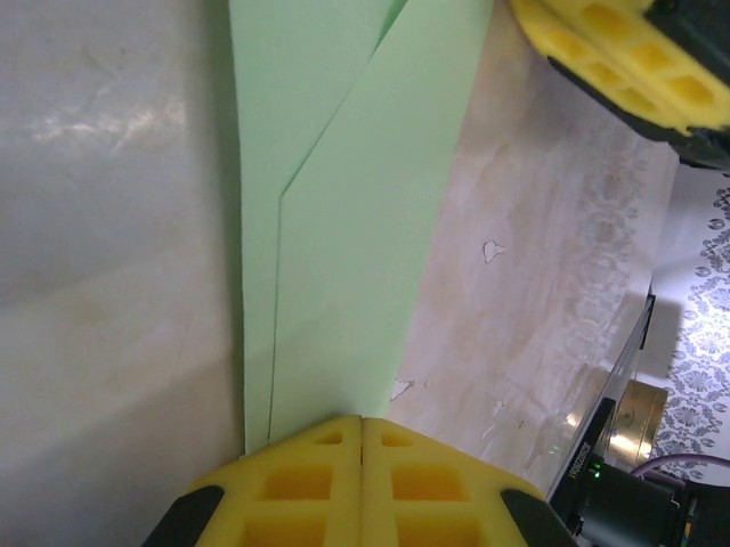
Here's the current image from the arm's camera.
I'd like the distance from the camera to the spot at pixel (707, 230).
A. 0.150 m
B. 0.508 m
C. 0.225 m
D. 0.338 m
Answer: B
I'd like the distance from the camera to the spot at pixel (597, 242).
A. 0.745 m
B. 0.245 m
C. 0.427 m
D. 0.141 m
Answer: B
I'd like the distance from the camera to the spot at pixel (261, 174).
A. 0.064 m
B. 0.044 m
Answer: A
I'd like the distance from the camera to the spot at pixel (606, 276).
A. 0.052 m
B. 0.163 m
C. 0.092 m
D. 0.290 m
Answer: D
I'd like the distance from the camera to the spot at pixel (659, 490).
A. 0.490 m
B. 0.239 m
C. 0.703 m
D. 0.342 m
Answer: D
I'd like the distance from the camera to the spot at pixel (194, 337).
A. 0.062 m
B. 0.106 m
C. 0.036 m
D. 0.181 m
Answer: A
